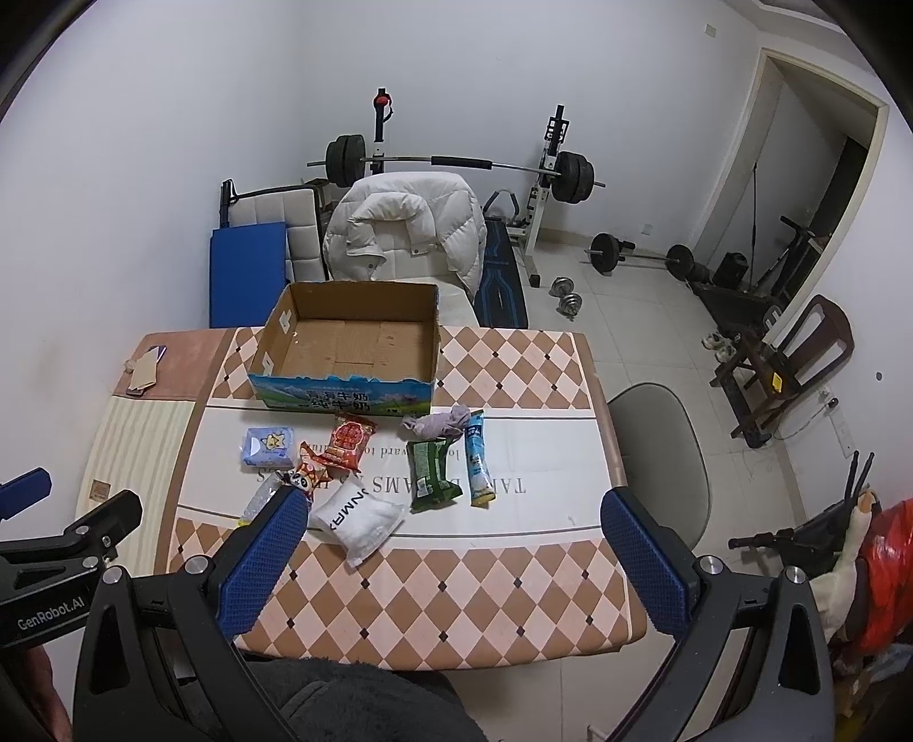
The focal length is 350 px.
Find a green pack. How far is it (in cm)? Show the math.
Position in the image: (432, 490)
Edge pixels: (428, 440), (437, 507)
Size in the image = √((437 - 428)² + (507 - 440)²) = 68 px
Physical size ≈ 11.0 cm
Depth = focal length × physical size / size in the image = 350 × 11.0 / 68 = 56.6 cm
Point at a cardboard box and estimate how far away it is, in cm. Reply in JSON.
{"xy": [340, 346], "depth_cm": 71.0}
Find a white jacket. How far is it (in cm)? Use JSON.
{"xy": [400, 217], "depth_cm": 110.4}
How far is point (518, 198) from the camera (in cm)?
204.4
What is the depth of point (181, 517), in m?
0.458
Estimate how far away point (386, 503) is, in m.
0.495
